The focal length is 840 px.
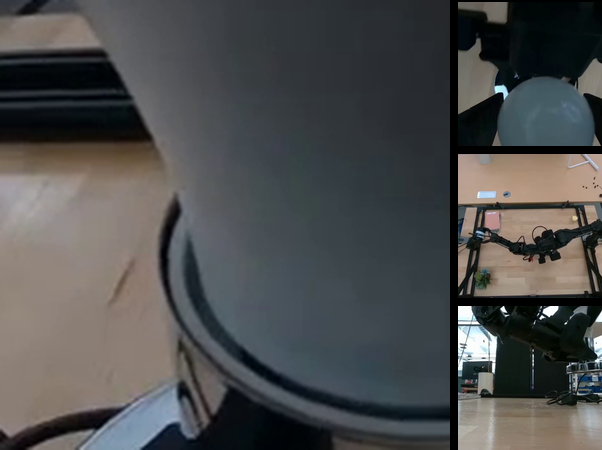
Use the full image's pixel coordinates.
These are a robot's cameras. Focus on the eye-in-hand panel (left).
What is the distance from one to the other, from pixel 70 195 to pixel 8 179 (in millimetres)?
39

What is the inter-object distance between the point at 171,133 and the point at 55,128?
1.246 feet

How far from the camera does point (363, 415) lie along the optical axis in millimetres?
73

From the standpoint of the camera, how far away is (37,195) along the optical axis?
400 millimetres

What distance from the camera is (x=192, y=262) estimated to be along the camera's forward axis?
8.4cm

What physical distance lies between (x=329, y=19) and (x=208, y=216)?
0.079 feet

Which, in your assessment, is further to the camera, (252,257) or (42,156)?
(42,156)

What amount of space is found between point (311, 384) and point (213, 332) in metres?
0.011

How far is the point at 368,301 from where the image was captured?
6.7cm

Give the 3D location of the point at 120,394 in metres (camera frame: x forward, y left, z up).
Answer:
(0.280, 0.035, -0.057)

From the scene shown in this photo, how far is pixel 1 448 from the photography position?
26.5 centimetres

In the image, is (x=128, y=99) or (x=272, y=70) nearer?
(x=272, y=70)

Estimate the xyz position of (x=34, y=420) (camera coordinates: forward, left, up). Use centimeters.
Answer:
(27.7, 6.3, -6.5)

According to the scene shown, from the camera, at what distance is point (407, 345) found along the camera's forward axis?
0.227ft

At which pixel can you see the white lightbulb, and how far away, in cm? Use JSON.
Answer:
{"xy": [410, 104], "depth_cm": 5.4}

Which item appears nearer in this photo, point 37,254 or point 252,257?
point 252,257

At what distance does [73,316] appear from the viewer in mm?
319

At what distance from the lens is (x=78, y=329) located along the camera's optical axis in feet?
1.027
